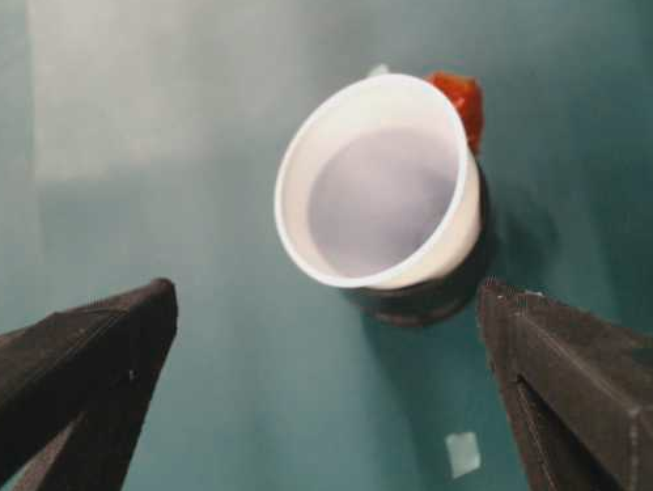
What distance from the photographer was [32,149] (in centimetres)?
44.9

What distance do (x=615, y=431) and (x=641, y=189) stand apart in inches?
12.75

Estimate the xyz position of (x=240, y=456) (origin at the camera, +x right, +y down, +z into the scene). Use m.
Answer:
(-0.039, 0.094, 0.362)

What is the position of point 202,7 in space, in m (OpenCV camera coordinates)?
(-0.068, -0.130, 0.459)

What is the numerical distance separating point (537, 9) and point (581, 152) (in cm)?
8.3

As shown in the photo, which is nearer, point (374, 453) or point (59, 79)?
point (374, 453)

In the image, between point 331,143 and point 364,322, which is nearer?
point 331,143

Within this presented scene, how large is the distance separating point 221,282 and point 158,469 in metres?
0.092

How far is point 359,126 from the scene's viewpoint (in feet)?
1.082

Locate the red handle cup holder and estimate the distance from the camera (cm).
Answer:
(424, 299), 32.6 cm

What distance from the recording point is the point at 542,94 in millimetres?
395

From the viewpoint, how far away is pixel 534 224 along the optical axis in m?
0.372

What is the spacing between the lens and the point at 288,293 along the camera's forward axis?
0.386 m

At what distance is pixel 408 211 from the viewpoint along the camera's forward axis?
0.364 metres

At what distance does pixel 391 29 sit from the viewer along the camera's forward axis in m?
0.428

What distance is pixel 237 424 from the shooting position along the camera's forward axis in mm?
368

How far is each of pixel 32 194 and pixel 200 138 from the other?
9.6 cm

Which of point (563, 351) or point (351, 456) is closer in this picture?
point (563, 351)
